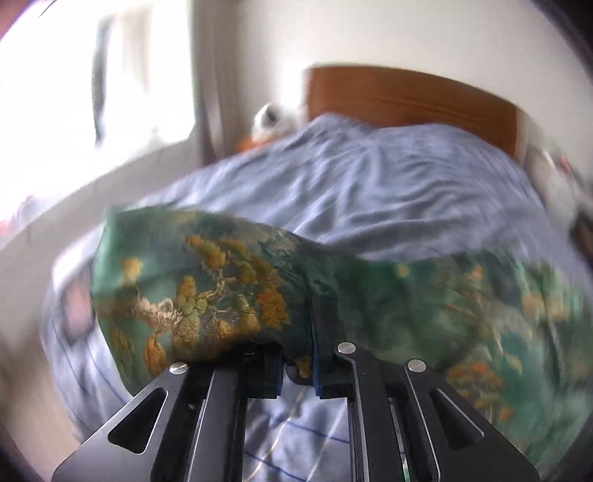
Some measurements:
| camera-to-spot at pixel <205, 58> distance | 1.37 m. |
| depth reading for the spot at pixel <167, 127> | 1.82 m. |
| the spot at pixel <341, 66> vs the spot at pixel <142, 257> depth delta | 1.27 m. |
| Distance (the spot at pixel <250, 111>, the spot at pixel <142, 257>) | 2.42 m. |
